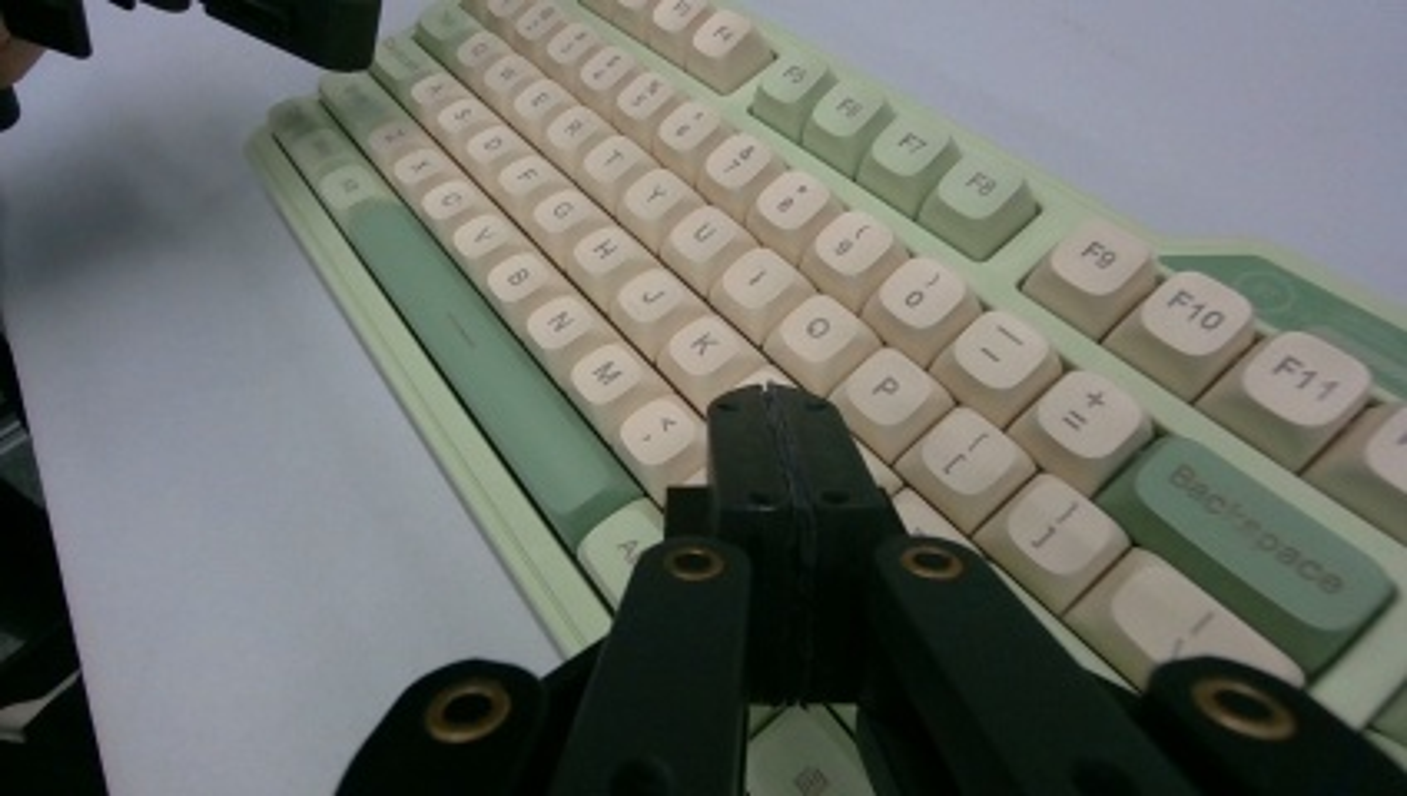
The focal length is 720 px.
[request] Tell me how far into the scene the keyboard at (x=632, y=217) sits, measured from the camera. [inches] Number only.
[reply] 7.0
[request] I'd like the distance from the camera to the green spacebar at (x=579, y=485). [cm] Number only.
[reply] 14.1
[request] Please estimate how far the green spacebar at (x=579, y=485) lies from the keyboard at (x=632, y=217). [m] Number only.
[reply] 0.072
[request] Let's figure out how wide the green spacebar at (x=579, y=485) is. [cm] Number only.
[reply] 1.7
